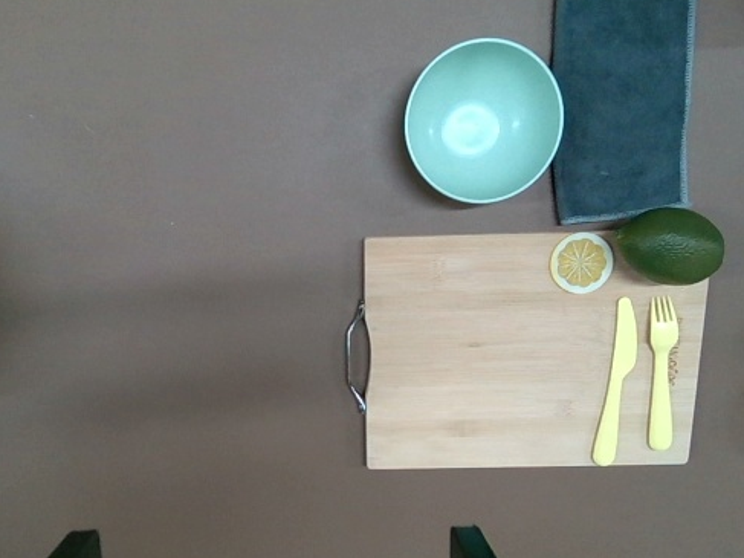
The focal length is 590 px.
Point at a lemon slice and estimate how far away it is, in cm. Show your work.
Location: (582, 257)
Edge pixels: (559, 286), (604, 240)
Size in pixels = √((604 - 559)² + (286 - 240)²) = 64 px
Physical size ≈ 5.8 cm
Distance = focal length · physical size / size in pixels = 590 · 5.8 / 64 = 53.5 cm
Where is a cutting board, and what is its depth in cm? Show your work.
Location: (491, 361)
Edge pixels: (371, 352), (701, 347)
Size in pixels = √((701 - 371)² + (352 - 347)²) = 330 px
Physical size ≈ 32.3 cm
Distance = focal length · physical size / size in pixels = 590 · 32.3 / 330 = 57.7 cm
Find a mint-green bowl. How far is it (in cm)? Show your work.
Location: (485, 113)
Edge pixels: (484, 38), (484, 202)
Size in pixels = 202 - 38 = 164 px
Physical size ≈ 13.6 cm
Distance = focal length · physical size / size in pixels = 590 · 13.6 / 164 = 48.9 cm
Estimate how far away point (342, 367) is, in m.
0.595
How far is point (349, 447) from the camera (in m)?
0.612
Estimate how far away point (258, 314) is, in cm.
58.6
